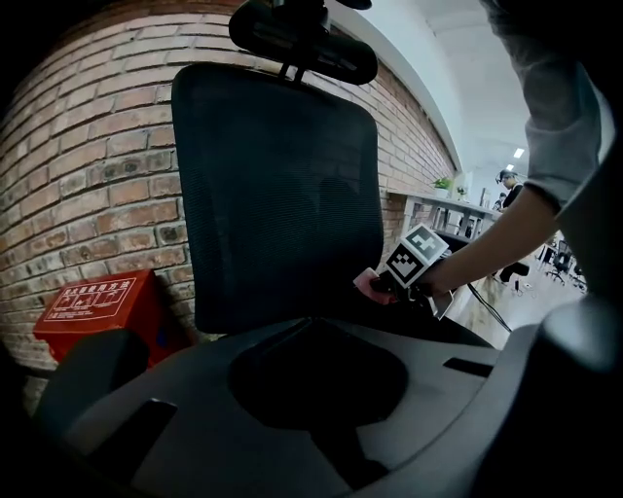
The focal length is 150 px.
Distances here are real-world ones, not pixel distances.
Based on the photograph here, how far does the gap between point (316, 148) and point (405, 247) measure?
0.872 ft

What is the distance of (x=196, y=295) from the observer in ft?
0.60

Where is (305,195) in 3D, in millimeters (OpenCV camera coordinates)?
(-14, -100, 280)

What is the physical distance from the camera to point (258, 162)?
0.743ft

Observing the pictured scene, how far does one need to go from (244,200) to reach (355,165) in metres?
0.28

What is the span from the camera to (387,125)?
23.09 inches

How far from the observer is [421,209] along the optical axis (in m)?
1.14

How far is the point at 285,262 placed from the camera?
0.912 ft

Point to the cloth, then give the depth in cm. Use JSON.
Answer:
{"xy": [367, 284], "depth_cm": 37.4}

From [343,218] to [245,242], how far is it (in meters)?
0.22

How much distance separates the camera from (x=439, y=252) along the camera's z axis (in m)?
0.19

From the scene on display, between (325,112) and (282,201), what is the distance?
0.889 ft

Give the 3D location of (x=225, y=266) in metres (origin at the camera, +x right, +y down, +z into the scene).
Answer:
(-0.138, 0.030, 0.213)

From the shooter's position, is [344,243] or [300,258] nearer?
[300,258]

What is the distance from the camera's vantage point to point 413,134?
2.448 feet

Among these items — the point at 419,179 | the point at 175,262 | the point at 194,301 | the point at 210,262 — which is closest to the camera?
the point at 210,262

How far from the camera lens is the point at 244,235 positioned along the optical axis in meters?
0.23

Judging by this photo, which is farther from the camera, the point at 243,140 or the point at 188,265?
the point at 188,265
